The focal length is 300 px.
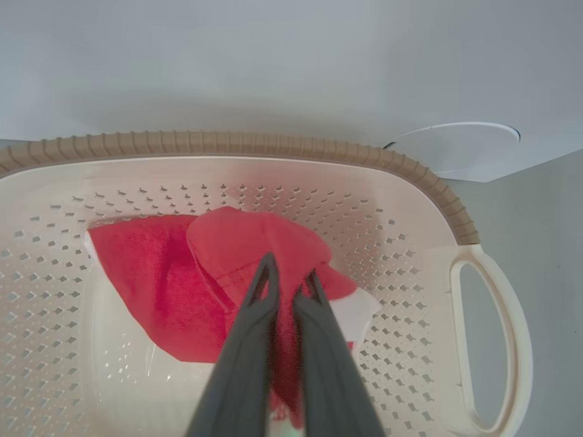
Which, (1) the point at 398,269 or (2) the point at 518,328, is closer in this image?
(2) the point at 518,328

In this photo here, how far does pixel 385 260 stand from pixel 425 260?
3.1 cm

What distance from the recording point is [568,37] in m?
0.120

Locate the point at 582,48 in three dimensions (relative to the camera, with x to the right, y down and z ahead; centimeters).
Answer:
(13.0, -7.6, 12.6)

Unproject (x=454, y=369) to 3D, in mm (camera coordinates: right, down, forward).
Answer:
(86, 80, 158)

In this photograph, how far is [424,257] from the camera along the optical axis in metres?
0.171

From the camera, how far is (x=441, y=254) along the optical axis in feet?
0.527

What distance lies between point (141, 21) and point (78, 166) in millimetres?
85

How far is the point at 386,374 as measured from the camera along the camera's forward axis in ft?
0.662

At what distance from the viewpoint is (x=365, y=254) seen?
21.3 centimetres

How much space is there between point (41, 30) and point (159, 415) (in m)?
0.292

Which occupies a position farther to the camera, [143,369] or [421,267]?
[143,369]

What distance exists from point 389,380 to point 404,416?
0.021 metres

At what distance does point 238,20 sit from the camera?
11.6 centimetres

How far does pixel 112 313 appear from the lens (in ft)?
0.866

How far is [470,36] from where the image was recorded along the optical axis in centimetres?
12.3

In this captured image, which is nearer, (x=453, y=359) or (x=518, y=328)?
(x=518, y=328)
